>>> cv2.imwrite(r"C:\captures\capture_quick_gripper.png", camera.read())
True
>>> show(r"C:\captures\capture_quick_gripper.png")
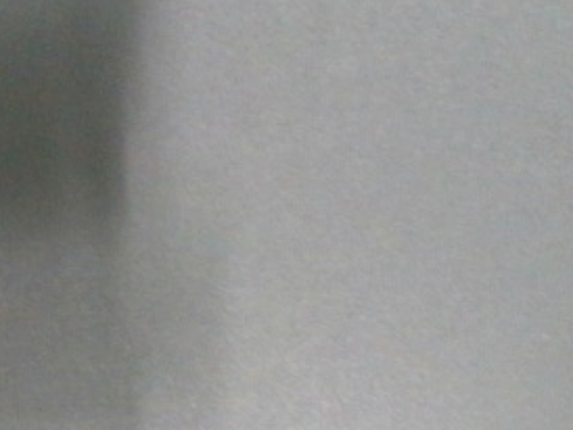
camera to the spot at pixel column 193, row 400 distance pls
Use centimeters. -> ~23.7 cm
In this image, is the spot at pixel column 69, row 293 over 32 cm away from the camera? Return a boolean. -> false
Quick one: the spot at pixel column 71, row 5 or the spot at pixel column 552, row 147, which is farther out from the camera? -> the spot at pixel column 552, row 147
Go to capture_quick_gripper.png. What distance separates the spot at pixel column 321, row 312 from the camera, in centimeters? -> ~23.1 cm
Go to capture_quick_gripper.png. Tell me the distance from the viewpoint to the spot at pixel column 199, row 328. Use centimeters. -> ~22.8 cm
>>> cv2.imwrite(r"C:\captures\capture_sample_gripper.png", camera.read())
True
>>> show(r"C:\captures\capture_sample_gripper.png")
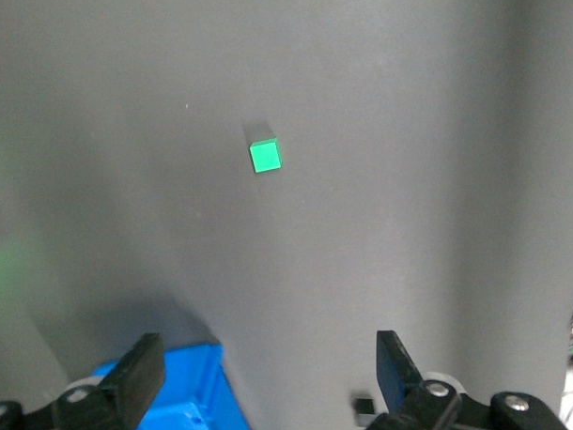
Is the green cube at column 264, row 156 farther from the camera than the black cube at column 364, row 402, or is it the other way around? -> the black cube
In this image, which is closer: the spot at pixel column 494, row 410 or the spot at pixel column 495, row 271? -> the spot at pixel column 494, row 410
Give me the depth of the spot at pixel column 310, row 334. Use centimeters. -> ~63.6 cm
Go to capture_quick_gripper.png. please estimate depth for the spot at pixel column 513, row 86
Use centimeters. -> ~21.2 cm
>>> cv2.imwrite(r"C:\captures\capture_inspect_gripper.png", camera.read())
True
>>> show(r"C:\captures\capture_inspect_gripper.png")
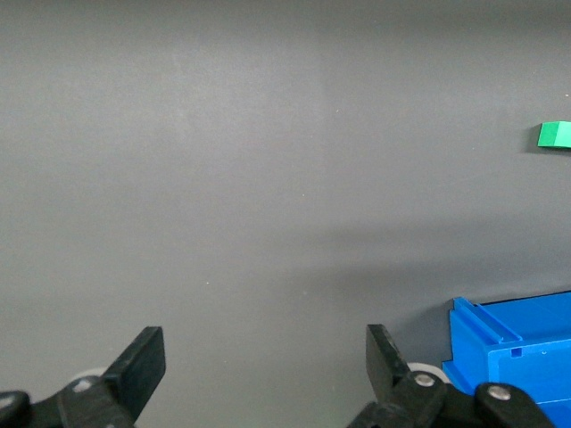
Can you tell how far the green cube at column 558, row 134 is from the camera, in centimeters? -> ~48.9 cm
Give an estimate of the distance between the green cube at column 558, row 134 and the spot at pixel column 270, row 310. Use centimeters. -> ~50.3 cm
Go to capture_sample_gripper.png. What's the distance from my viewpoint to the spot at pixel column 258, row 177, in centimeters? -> ~53.8 cm
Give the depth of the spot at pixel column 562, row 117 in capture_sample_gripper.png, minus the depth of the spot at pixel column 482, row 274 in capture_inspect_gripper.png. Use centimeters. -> -7.5 cm
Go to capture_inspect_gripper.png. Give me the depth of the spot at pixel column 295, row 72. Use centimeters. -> ~50.3 cm
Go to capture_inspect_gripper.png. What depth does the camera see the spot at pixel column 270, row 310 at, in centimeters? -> ~57.5 cm
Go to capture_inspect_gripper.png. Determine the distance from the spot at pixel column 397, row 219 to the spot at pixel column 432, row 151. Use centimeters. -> ~11.7 cm
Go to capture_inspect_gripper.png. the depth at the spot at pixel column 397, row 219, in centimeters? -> ~54.5 cm
